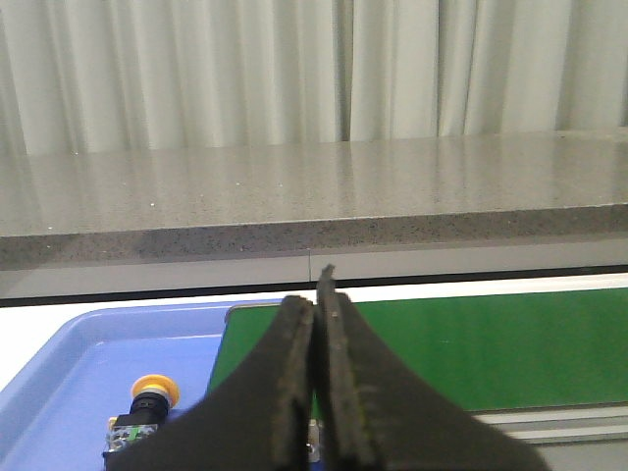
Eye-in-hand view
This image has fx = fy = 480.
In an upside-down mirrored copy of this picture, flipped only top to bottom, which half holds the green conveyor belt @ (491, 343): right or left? Right.
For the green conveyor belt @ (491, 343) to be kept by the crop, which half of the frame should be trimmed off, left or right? Left.
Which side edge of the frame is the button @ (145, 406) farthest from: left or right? Right.
